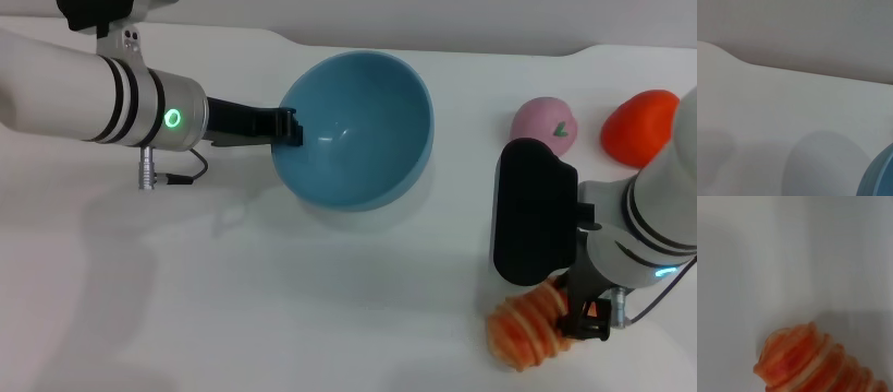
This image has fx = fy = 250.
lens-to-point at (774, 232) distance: 187 mm.
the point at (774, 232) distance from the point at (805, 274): 39 mm.
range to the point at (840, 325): 196 mm.
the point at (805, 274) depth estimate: 191 mm.
